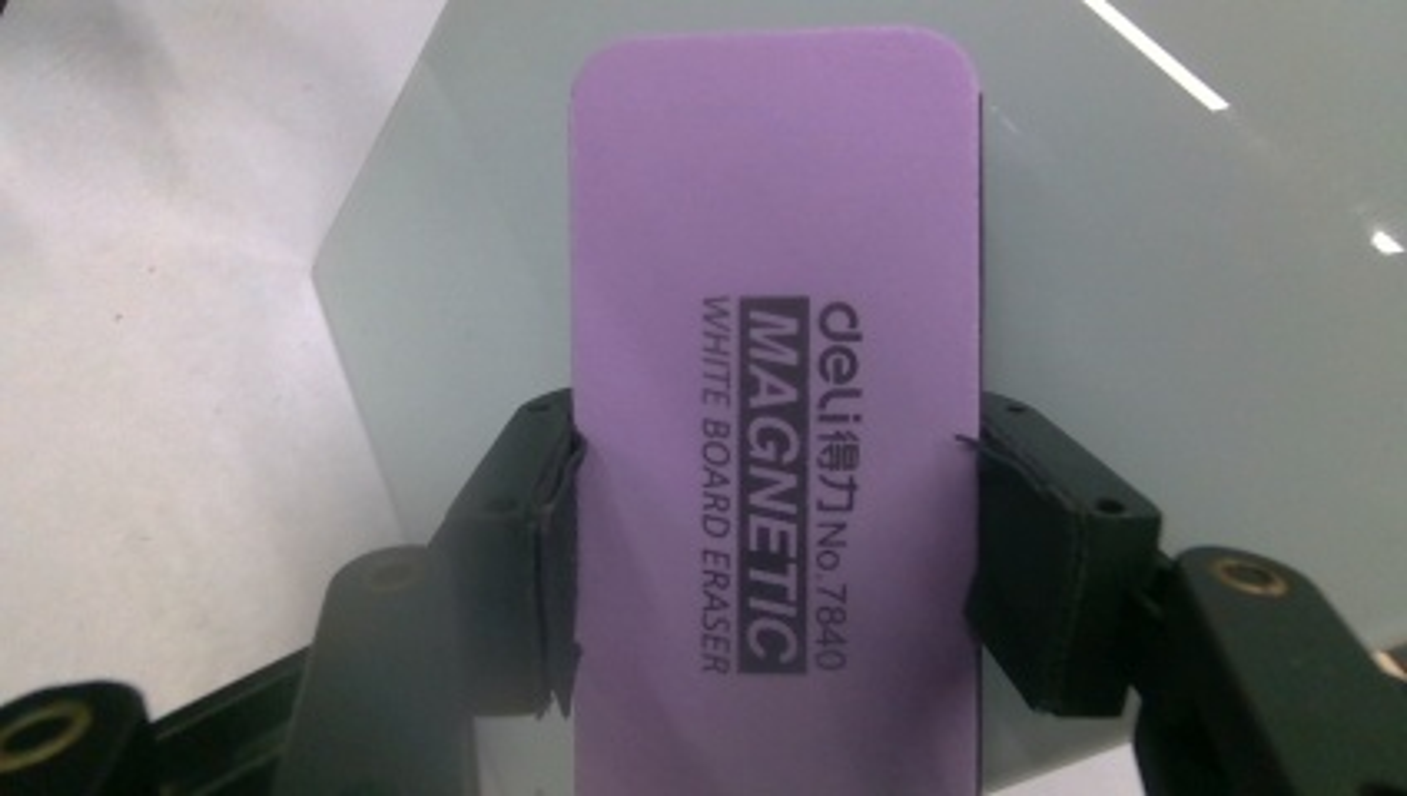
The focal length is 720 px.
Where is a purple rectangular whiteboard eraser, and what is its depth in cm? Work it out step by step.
Position in the image: (778, 147)
Edges: (575, 412), (977, 412)
Size in pixels = 977 − 575 = 402 px
True size ≈ 4.8 cm
Distance = focal length × true size / size in pixels = 720 × 4.8 / 402 = 8.6 cm
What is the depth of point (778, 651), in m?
0.087
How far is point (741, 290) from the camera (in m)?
0.087
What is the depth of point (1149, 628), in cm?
6.8
